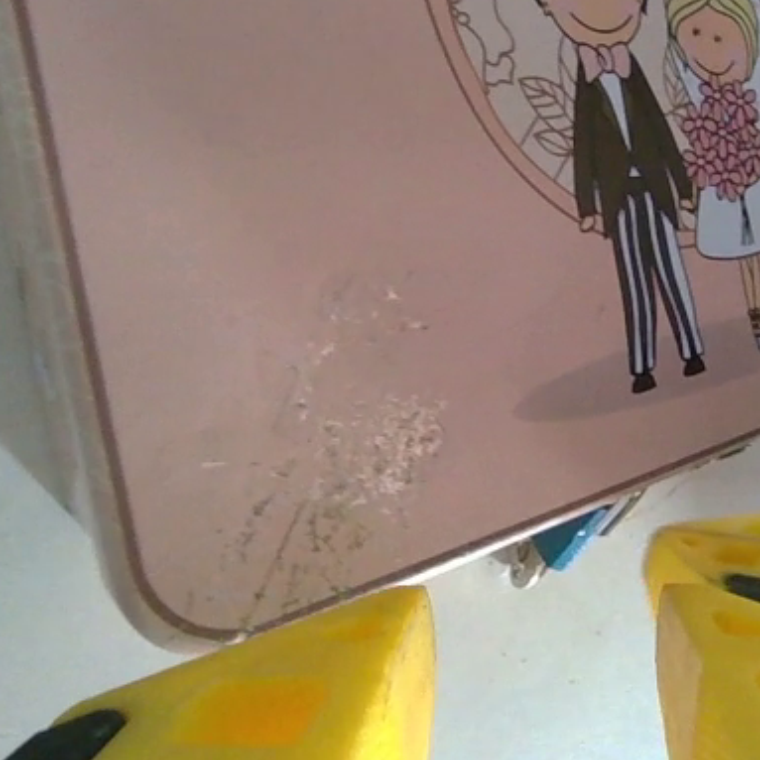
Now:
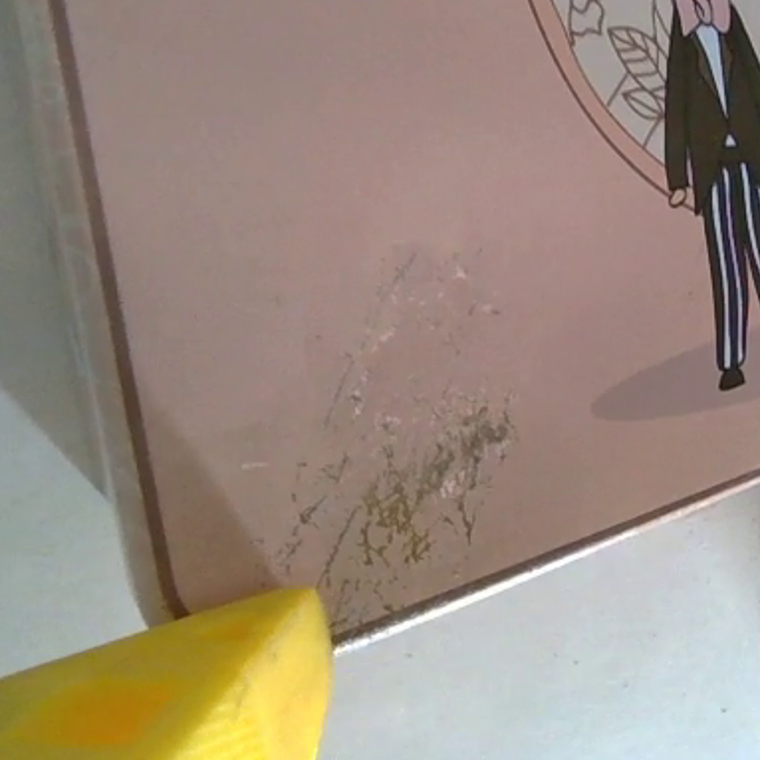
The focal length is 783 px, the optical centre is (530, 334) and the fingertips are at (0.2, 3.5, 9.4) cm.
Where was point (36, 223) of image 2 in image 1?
out of view
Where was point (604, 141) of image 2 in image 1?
[518, 176]
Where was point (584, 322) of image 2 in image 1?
[506, 335]
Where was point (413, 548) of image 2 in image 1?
[356, 537]
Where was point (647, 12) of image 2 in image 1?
[554, 63]
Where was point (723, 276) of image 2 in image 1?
[632, 292]
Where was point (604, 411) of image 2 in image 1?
[526, 413]
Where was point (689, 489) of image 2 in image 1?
[607, 482]
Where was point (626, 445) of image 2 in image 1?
[546, 442]
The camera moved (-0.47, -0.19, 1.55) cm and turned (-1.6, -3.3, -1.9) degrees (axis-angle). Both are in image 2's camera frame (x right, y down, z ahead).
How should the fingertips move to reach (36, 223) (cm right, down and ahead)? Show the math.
Same point in image 1: out of view, so can't triangulate
Estimated depth ≈ 15.1 cm
Right of the camera = (x − centre x) × depth / focal length = (36 − 530) × 15.1 / 783 = -9.5 cm
Down from the camera = (y − centre y) × depth / focal length = (223 − 334) × 15.1 / 783 = -2.1 cm
From the fingertips = (right, down, depth) − fingertips = (-9.5, -2.1, 15.1) − (0.2, 3.5, 9.4) = (-9.7, -5.6, 5.7) cm
Between the fingers? no
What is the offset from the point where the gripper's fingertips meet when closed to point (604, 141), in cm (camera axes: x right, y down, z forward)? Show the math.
Same point in image 1: (518, 176)
Lens distortion: small
With the camera's turn undone = (518, 176) rotated by (1.6, 3.3, 1.9) degrees = (569, 153)
Parallax in x = 569 − 604 = -35 px
Pixels from centre = 569 − 530 = 39 px
Depth = (focal length × move right − pixels from centre × move ahead) / parallax = (783 × (-0.47) − 39 × 1.55) / (-35) = (-368.01 − 60.45) / (-35) = -428.46 / (-35) = 12.2 cm
Right of the camera = (x − centre x) × depth / focal length = (604 − 530) × 12.2 / 783 = 1.2 cm
Down from the camera = (y − centre y) × depth / focal length = (141 − 334) × 12.2 / 783 = -3.0 cm
From the fingertips = (right, down, depth) − fingertips = (1.2, -3.0, 12.2) − (0.2, 3.5, 9.4) = (1.0, -6.5, 2.8) cm
Between the fingers? no
